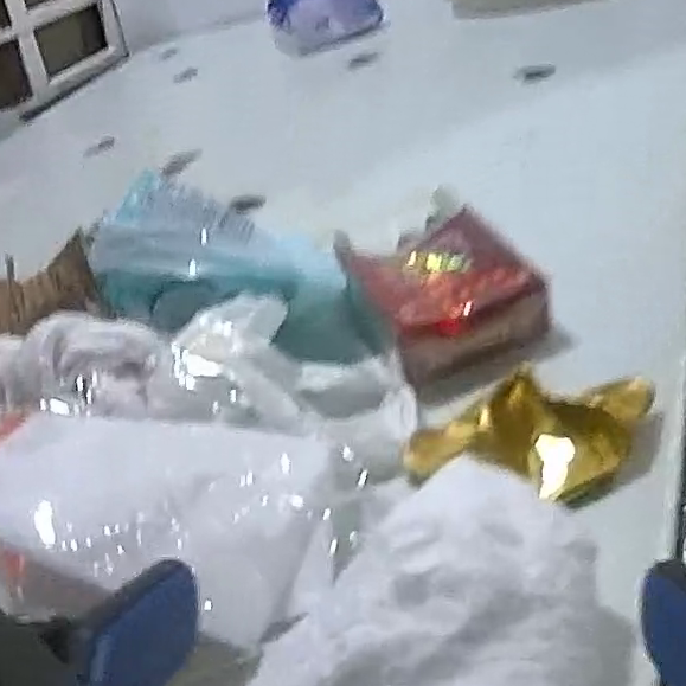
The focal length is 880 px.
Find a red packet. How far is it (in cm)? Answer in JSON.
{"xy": [456, 294], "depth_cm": 29.7}
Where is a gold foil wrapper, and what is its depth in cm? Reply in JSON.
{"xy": [537, 433], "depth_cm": 24.1}
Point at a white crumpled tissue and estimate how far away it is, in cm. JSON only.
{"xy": [467, 651], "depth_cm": 15.8}
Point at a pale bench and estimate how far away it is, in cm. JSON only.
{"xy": [526, 151], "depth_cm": 46.4}
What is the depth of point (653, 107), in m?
0.482
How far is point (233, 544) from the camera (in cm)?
20.9
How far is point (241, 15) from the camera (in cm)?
105.5
